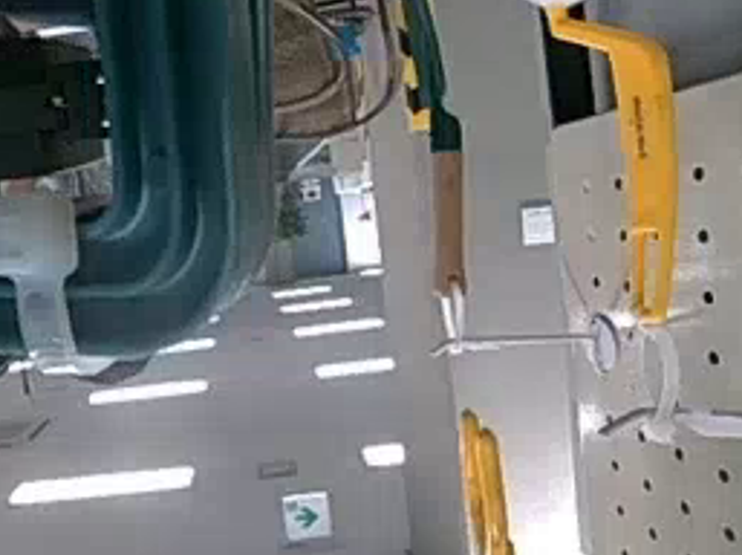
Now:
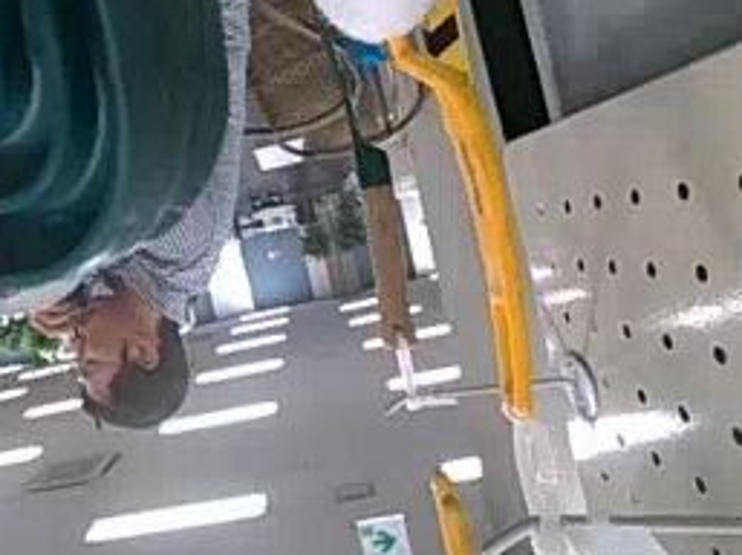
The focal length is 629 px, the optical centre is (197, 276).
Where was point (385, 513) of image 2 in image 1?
[309, 490]
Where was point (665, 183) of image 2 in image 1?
[734, 162]
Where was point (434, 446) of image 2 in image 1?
[361, 431]
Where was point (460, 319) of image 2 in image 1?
[396, 312]
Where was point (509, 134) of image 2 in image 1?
[558, 120]
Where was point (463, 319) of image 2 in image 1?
[402, 312]
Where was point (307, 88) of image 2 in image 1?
[288, 70]
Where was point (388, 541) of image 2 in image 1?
[310, 517]
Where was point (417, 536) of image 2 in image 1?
[338, 513]
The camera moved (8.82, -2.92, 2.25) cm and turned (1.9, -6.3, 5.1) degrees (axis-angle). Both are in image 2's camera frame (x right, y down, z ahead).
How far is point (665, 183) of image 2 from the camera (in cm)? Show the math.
Match in image 1: (734, 162)
Lens distortion: small
Corrected for the turn = (734, 162) rotated by (-1.9, 6.3, -5.1) degrees = (849, 117)
Parallax in x = 849 - 665 = 184 px
Pixels from centre = 849 - 197 = 652 px
Depth = (focal length * move right - pixels from centre * move ahead) / parallax = (629 * 8.82 - 652 * 2.25) / 184 = (5547.78 - 1467) / 184 = 4080.78 / 184 = 22.2 cm
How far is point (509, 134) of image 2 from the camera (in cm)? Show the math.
Match in image 1: (558, 120)
Lens distortion: small
Corrected for the turn = (558, 120) rotated by (-1.9, 6.3, -5.1) degrees = (637, 95)
Parallax in x = 637 - 509 = 128 px
Pixels from centre = 637 - 197 = 440 px
Depth = (focal length * move right - pixels from centre * move ahead) / parallax = (629 * 8.82 - 440 * 2.25) / 128 = (5547.78 - 990) / 128 = 4557.78 / 128 = 35.6 cm
